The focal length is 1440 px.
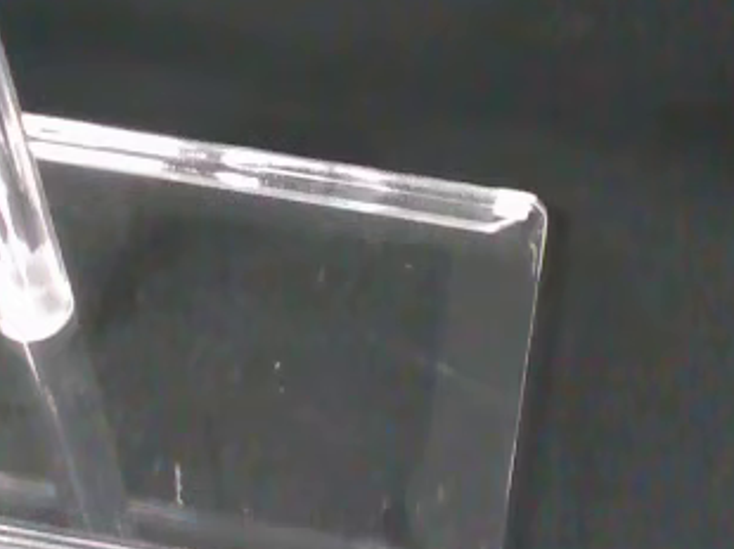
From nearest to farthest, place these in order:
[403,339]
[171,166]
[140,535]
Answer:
[140,535]
[403,339]
[171,166]

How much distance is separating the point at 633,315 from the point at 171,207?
100 mm

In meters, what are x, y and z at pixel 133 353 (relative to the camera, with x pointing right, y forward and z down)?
(-0.046, 0.291, 0.016)

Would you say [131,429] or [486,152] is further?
[486,152]

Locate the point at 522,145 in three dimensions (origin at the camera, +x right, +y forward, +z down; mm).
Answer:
(35, 325, -29)

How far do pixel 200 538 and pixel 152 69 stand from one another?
0.388 feet

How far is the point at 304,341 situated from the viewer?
0.29 metres

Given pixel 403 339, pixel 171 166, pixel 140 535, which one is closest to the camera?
pixel 140 535

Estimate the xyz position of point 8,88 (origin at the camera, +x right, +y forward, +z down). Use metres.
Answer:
(-0.059, 0.237, -0.031)

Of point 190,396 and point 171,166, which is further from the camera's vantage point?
point 171,166

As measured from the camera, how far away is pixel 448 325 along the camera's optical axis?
296mm

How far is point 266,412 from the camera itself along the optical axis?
284 mm

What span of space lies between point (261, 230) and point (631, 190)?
3.24 inches

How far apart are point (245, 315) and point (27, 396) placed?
0.04 m

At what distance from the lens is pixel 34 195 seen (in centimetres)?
26.2

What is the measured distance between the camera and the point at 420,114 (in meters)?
0.33

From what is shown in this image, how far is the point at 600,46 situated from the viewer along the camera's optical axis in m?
0.34

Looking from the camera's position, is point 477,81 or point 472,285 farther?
point 477,81

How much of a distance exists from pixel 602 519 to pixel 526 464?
1.7 centimetres

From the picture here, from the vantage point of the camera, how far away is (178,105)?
13.02 inches

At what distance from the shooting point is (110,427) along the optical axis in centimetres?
28.2

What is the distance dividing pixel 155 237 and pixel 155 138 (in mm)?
28

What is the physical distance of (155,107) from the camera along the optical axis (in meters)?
0.33
